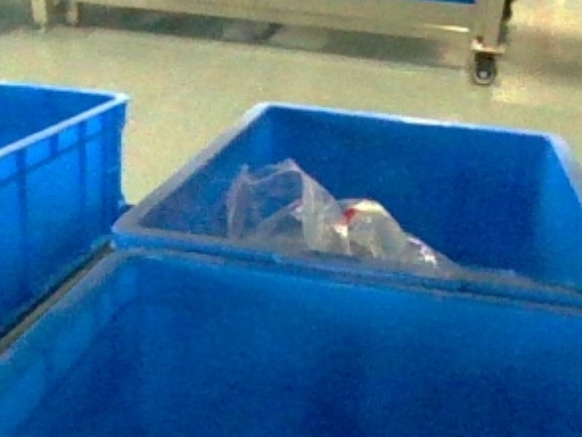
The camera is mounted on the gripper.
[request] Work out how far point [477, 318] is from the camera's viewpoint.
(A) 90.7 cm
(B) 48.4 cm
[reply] (B) 48.4 cm
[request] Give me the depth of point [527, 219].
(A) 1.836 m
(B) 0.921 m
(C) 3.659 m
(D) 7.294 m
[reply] (B) 0.921 m
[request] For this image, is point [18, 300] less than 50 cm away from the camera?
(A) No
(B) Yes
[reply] (A) No
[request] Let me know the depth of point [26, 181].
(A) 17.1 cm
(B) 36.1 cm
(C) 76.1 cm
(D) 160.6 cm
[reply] (C) 76.1 cm
